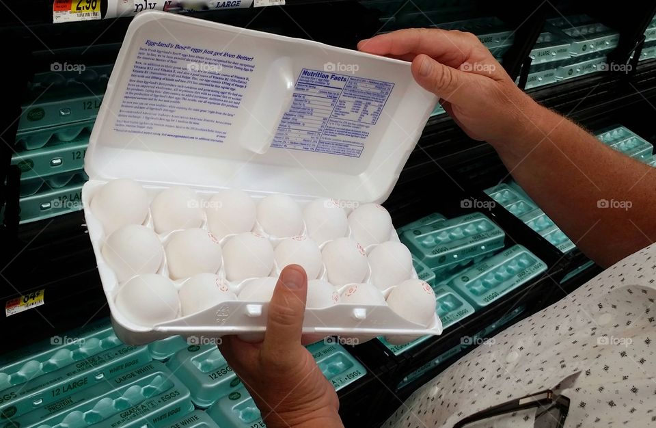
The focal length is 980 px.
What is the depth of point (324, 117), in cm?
86.5
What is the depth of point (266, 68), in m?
0.81
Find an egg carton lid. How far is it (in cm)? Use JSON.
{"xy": [254, 112], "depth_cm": 83.9}
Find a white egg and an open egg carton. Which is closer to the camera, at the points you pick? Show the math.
White egg: pixel (148, 299), depth ≈ 74.1 cm
Open egg carton: pixel (251, 186), depth ≈ 88.6 cm
Compare the depths: 74.1 < 88.6
Answer: white egg
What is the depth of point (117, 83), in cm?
76.5
